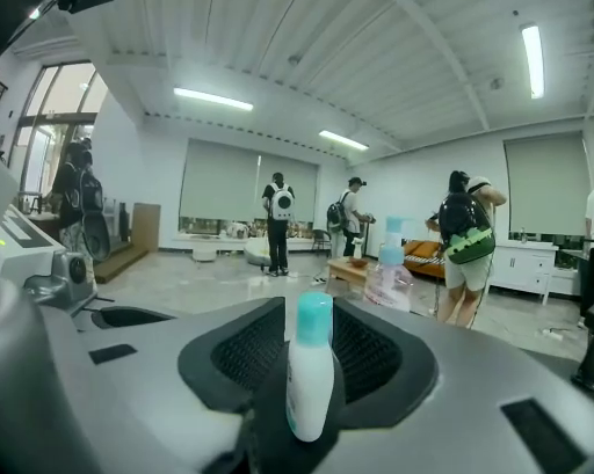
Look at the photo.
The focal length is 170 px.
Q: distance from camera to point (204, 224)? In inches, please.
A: 150 in, roughly.
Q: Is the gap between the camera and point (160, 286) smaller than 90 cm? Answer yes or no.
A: No.
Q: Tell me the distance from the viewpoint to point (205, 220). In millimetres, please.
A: I'd say 3807 mm.
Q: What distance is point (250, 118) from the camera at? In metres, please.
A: 3.03 m, roughly.
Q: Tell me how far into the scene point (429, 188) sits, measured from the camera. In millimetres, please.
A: Close to 2937 mm.
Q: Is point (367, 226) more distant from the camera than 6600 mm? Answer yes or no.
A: No.
